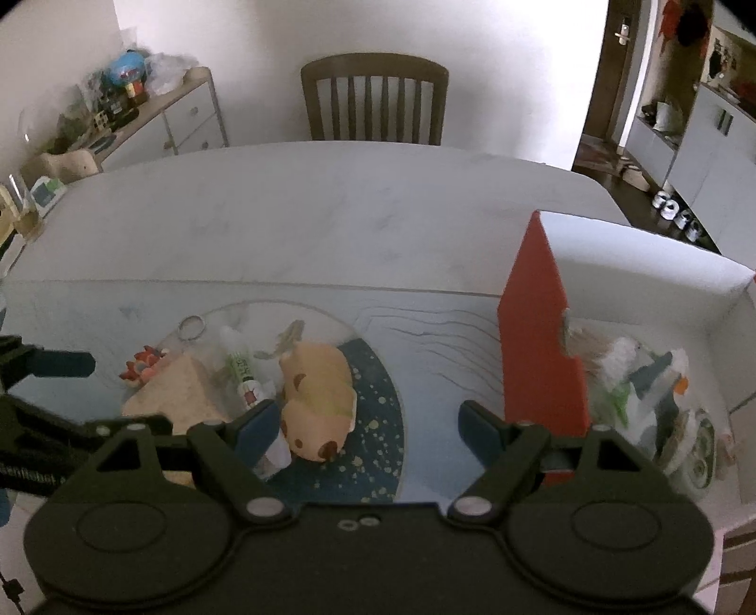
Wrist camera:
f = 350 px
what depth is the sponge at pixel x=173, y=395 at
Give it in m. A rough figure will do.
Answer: 0.22
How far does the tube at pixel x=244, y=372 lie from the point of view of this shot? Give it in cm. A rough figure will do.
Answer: 25
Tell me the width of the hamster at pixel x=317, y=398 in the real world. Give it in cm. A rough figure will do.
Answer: 5
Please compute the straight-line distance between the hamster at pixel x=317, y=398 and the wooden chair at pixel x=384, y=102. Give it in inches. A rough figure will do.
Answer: 41
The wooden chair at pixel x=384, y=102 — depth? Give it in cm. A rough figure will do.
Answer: 95
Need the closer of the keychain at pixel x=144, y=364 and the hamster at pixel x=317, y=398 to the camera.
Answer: hamster
